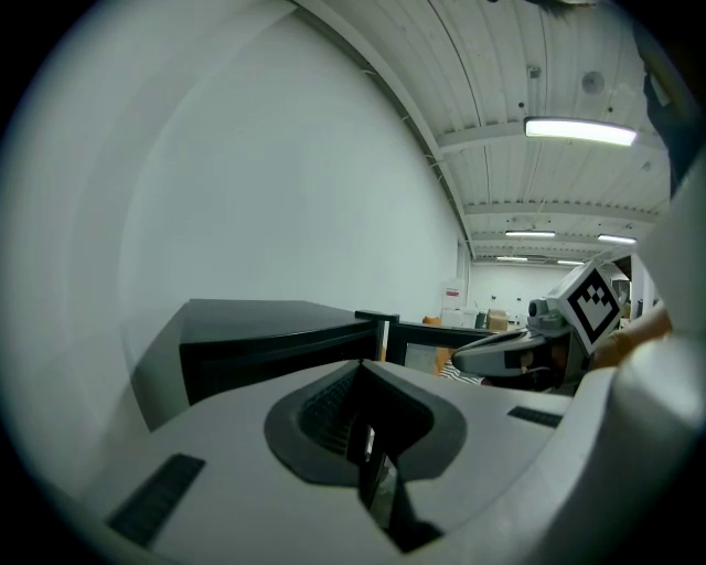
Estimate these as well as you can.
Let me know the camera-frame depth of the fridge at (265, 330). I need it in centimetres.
About 20.8cm
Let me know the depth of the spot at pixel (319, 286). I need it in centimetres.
About 66.5cm
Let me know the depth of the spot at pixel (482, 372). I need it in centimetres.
About 13.8cm
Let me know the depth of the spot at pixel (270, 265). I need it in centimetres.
About 50.9cm
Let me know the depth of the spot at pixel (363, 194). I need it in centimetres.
About 83.1cm
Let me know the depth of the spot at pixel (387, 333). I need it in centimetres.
About 34.9cm
